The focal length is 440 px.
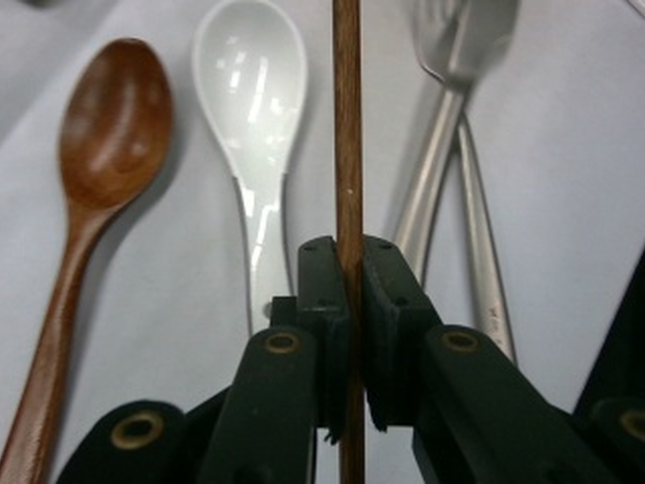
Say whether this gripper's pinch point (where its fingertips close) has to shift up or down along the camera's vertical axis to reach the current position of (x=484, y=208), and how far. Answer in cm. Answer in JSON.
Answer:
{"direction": "up", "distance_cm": 2.0}

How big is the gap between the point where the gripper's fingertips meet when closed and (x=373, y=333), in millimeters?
33

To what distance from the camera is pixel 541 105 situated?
0.182m

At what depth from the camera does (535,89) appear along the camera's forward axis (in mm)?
183

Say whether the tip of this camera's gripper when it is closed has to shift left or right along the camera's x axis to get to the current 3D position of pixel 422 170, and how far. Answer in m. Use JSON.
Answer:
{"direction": "right", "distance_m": 0.032}

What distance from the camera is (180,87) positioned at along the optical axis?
177mm

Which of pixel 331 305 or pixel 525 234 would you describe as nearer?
pixel 331 305

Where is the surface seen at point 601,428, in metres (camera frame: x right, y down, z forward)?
(0.035, 0.023, 0.055)

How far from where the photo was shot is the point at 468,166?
0.560 ft

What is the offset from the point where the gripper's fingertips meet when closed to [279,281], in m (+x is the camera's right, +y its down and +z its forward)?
(-0.021, 0.006, 0.037)

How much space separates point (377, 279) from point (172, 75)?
0.460 feet

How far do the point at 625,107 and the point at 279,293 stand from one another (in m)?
0.161

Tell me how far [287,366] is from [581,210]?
0.154 m

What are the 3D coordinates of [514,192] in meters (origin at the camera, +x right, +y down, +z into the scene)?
(0.075, -0.019, 0.173)

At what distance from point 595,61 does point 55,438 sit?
0.256m

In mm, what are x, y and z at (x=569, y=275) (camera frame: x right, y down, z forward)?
(93, 13, 168)

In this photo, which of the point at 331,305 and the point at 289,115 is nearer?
the point at 331,305

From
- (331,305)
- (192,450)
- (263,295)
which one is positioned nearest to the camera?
(192,450)

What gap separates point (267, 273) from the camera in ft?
0.496

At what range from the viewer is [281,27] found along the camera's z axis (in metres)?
0.163

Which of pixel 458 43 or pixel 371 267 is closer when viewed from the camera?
pixel 371 267

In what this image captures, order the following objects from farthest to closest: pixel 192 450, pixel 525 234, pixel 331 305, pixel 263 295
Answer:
pixel 525 234 > pixel 263 295 > pixel 331 305 > pixel 192 450

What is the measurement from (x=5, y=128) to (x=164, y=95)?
7.0 cm

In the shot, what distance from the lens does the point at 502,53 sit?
186mm

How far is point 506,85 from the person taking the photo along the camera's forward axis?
7.20 inches

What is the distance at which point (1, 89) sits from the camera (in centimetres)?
17.3

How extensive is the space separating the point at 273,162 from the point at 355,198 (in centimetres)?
7.5
